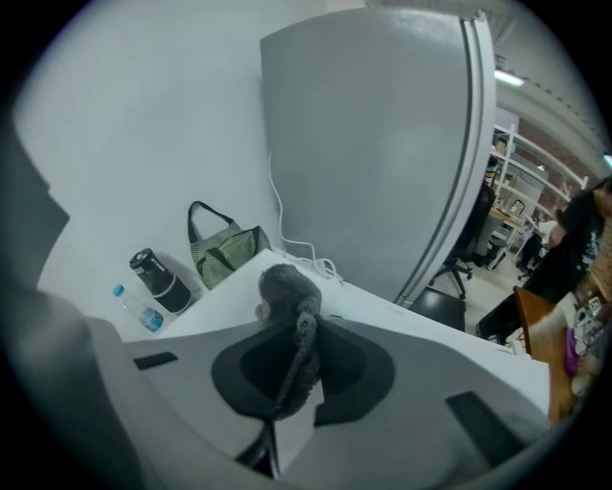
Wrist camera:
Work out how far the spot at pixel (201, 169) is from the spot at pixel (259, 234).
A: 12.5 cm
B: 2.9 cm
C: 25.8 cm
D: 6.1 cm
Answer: C
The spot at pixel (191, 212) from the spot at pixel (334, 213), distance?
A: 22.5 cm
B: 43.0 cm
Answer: B
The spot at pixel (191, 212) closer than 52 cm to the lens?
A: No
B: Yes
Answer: B
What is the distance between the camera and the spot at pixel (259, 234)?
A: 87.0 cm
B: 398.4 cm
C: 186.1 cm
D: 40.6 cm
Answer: D
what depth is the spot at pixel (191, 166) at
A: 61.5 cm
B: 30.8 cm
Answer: B
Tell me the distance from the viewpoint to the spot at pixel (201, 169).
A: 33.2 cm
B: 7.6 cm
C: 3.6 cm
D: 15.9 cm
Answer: A
